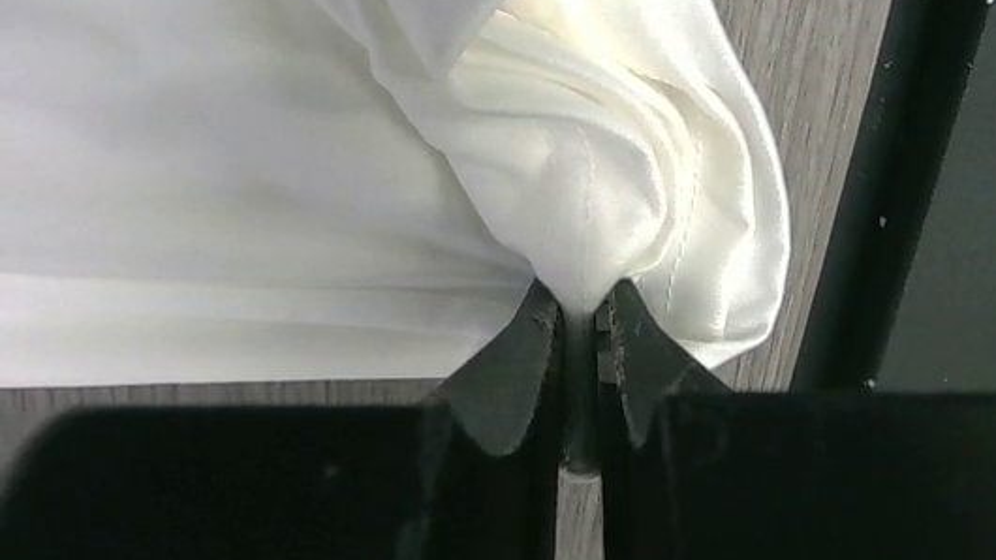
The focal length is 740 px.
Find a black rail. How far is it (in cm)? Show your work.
Position in the image: (940, 55)
Edge pixels: (881, 45), (968, 70)
Apparent span = √((968 − 881)² + (70 − 45)²) = 91 px
True span ≈ 1.9 cm
Depth = focal length × true span ÷ apparent span = 740 × 1.9 ÷ 91 = 15.5 cm
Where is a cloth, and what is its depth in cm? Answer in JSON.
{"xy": [245, 147], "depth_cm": 12.9}
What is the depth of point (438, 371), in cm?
15.0
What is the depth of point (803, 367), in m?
0.17
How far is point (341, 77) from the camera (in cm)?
12.7
